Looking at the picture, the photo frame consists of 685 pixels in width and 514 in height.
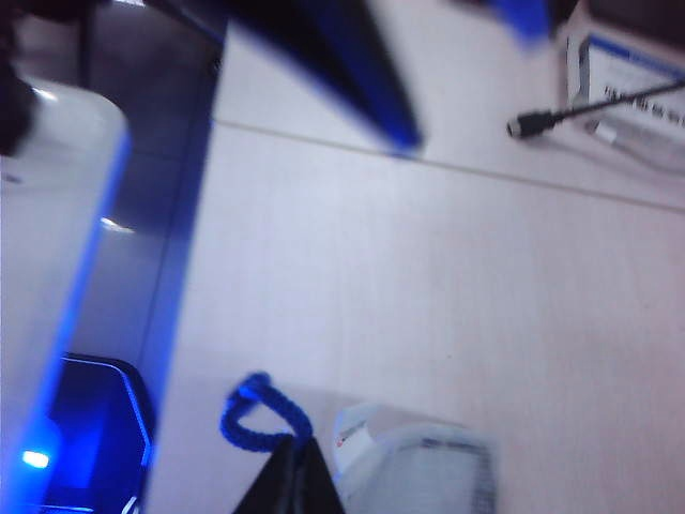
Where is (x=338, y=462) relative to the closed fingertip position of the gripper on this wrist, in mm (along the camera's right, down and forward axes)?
(3, 90, 205)

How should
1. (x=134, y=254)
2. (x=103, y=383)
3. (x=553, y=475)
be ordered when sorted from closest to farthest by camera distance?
(x=553, y=475) → (x=103, y=383) → (x=134, y=254)

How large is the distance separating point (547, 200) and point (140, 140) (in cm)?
102.3

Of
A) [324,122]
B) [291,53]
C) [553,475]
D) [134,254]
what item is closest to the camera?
[291,53]

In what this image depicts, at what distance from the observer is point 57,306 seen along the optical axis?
301 mm

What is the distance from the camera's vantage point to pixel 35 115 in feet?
1.104

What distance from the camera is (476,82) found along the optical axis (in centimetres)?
45.7

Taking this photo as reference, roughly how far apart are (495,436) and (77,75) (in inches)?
49.27

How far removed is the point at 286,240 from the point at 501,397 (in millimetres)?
189

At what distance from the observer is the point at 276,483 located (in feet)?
0.265

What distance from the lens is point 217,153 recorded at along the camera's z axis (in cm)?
36.5

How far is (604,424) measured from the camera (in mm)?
355

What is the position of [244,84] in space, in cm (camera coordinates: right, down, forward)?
(-8.4, -13.8, 39.4)

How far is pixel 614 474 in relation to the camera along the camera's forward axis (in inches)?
13.46

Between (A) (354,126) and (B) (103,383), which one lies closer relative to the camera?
(A) (354,126)

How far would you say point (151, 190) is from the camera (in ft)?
3.677

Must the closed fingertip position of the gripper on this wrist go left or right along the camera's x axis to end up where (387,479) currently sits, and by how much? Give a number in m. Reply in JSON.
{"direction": "right", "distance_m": 0.033}

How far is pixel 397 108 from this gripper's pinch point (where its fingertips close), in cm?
8.0

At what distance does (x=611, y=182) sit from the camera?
44.8 cm

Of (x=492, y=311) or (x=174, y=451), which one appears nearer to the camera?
(x=174, y=451)

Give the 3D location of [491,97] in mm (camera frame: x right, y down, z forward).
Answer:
(133, -146, 454)

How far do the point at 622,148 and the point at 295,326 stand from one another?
36.1 centimetres

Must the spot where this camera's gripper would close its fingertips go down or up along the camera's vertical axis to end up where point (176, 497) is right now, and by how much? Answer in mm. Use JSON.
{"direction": "down", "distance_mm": 99}

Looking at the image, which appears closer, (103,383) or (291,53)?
(291,53)

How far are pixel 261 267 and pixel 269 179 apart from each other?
7.1cm

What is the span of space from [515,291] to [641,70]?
11.29 inches

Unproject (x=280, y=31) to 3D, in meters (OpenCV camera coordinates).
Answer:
(-0.016, -0.054, 0.118)
